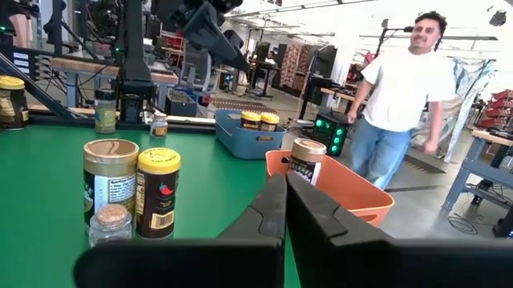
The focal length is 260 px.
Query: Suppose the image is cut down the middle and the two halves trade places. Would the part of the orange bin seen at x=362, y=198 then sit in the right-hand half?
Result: No.
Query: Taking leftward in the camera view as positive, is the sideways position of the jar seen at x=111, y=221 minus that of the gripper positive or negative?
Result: Positive.
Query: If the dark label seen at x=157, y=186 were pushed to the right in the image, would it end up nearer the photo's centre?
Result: Yes.
